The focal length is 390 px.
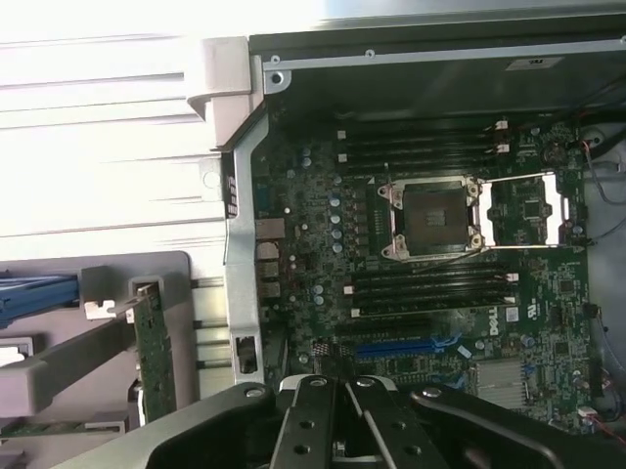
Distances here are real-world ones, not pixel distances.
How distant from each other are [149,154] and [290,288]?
0.610 feet

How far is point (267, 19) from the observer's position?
1.195 ft

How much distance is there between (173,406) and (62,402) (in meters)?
0.120

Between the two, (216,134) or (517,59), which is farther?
(517,59)

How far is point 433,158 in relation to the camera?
1.148 feet

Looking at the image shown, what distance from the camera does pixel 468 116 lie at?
0.345 m

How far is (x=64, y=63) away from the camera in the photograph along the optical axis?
36.4 cm

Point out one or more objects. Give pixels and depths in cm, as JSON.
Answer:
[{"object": "dark green card", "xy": [154, 345], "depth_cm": 31.1}, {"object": "motherboard", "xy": [323, 210], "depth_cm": 35.0}, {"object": "open CPU socket", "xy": [434, 216], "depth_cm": 35.1}]

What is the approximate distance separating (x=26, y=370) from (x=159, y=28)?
31.1cm

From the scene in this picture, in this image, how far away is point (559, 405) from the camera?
360 millimetres

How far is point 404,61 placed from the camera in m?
0.206

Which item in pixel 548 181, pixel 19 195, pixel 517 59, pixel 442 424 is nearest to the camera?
pixel 442 424

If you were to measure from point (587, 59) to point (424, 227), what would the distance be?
16.8cm

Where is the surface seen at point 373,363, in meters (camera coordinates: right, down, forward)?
(0.056, 0.115, 0.354)

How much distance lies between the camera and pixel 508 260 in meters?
0.355

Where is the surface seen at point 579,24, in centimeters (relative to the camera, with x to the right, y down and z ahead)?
(15.5, -12.5, 22.1)

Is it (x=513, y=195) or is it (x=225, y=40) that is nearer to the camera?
(x=225, y=40)

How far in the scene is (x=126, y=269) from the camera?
1.198 ft
